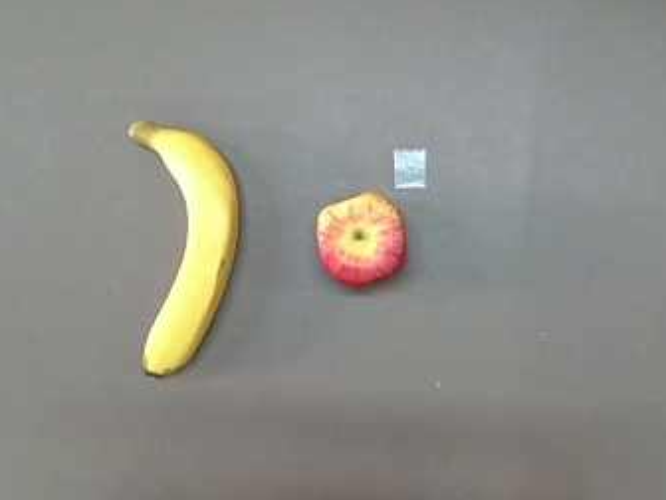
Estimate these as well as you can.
The camera is separated from the surface at (528, 179) by 58.3 centimetres.
The surface at (102, 110) is at a depth of 61.8 centimetres.
Along the camera's viewing axis, the surface at (665, 435) is 56.8 centimetres out.
The distance from the camera to the surface at (496, 352) comes out to 58.4 centimetres.
The surface at (615, 233) is at a depth of 57.4 centimetres.
From the lens, the surface at (137, 108) is about 61.5 centimetres away.
